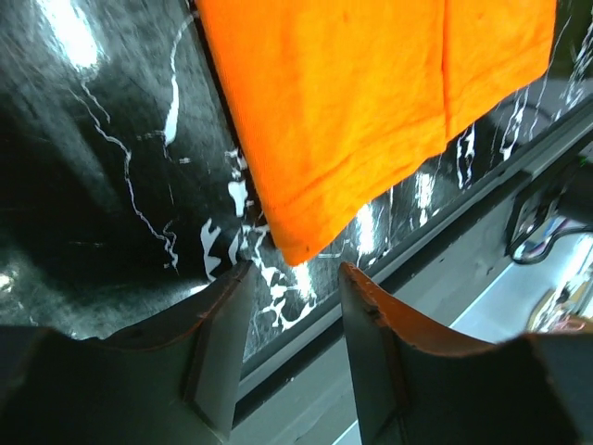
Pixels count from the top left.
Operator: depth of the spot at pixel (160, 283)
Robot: 12.8 centimetres
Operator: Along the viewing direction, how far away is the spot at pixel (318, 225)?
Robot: 15.3 centimetres
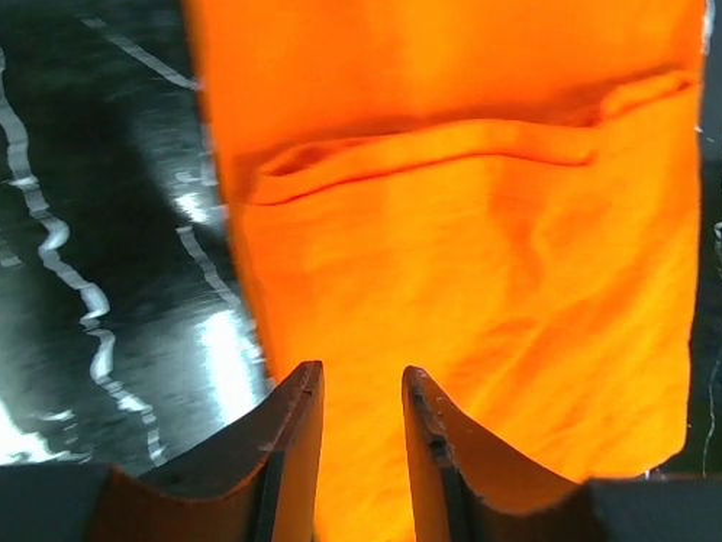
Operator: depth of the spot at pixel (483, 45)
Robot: 20.3 centimetres
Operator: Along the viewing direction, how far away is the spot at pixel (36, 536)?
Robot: 3.1 centimetres
